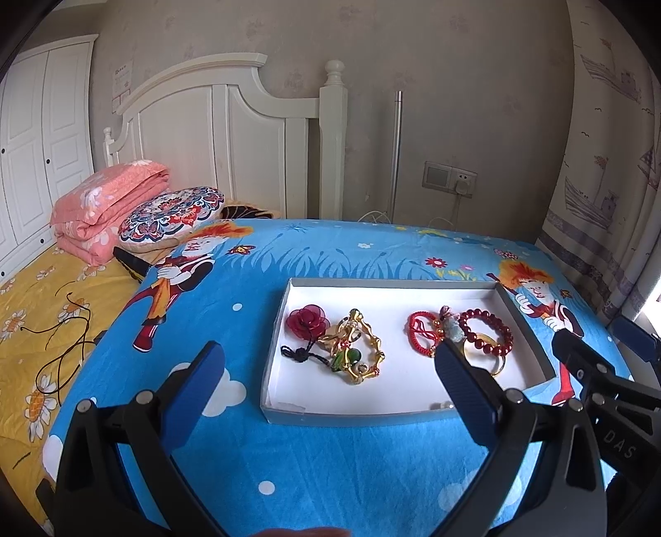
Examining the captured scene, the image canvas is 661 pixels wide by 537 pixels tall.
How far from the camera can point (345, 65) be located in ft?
2.013

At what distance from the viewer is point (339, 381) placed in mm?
224

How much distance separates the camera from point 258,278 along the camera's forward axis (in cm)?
35.6

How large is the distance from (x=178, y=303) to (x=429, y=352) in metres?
0.320

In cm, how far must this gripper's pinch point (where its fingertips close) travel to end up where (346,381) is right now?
11.6

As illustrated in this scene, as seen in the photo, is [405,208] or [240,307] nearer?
[240,307]

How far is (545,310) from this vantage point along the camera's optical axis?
29.8 centimetres

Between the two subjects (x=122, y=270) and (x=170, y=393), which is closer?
(x=170, y=393)

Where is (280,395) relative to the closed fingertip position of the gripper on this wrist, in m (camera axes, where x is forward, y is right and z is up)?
(0.078, -0.044, -0.077)

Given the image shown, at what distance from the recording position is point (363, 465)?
15.7cm

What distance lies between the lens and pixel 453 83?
55.0 cm

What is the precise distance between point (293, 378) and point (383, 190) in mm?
727

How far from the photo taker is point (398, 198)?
810 millimetres

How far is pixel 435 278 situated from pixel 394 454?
0.269 metres

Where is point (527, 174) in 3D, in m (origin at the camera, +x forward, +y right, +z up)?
(0.610, 0.655, 0.323)

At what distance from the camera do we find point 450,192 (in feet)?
2.428

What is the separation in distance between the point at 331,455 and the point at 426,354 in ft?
0.465

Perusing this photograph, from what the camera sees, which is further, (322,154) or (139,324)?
(322,154)

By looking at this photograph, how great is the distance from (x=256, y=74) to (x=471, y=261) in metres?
0.882

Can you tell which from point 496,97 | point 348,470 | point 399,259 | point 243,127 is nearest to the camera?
point 348,470

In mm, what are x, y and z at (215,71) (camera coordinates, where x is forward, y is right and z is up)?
(662, -428, 752)

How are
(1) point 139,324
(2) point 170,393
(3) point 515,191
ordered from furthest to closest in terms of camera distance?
(3) point 515,191, (1) point 139,324, (2) point 170,393

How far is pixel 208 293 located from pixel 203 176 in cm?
82.6

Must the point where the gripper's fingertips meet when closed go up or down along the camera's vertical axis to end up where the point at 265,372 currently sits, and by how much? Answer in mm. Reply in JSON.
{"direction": "down", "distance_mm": 47}

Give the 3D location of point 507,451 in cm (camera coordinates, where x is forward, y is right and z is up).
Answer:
(4.1, 4.6, -4.6)

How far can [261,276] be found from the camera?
1.175 ft

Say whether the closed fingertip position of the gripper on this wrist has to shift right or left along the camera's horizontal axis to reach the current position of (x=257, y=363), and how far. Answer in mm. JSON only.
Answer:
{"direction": "left", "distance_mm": 72}
